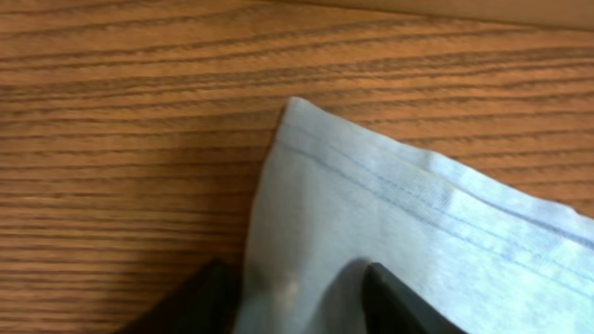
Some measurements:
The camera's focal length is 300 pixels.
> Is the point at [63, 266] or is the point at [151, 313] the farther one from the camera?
The point at [63, 266]
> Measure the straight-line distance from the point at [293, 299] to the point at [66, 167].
8.9 centimetres
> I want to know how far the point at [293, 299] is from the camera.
9.7 centimetres
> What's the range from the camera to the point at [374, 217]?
10.6 centimetres
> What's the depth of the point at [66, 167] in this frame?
10.3 centimetres
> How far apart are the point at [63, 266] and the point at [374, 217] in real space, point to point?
10.4 centimetres
